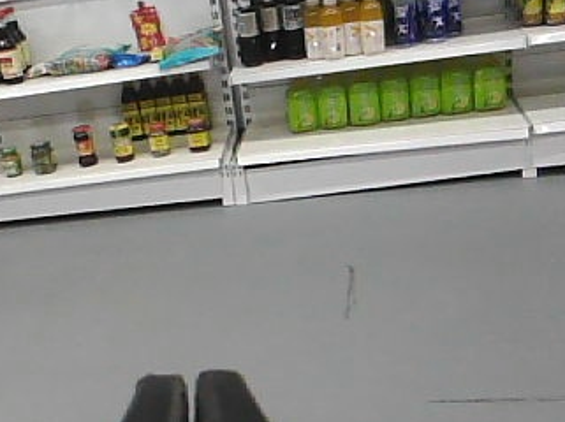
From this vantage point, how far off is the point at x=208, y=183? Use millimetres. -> 2817 millimetres.
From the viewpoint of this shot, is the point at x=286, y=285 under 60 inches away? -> No.
